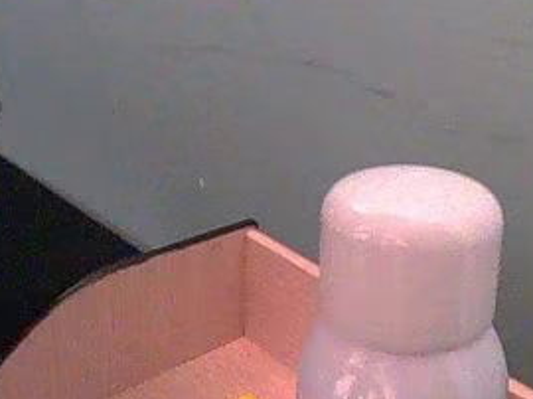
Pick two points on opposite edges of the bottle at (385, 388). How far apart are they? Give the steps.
Physical size ≈ 3.8 cm
Opposite edges: (299, 386), (507, 391)
Apparent size = √((507 - 299)² + (391 - 386)²) = 208 px
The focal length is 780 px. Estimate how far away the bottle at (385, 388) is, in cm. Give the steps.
Depth = focal length · physical size / apparent size = 780 · 3.8 / 208 = 14.2 cm
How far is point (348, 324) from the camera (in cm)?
13.4
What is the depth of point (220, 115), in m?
0.48
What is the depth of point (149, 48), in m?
0.51
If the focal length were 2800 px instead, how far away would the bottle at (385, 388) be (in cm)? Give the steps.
Depth = focal length · physical size / apparent size = 2800 · 3.8 / 208 = 51.2 cm
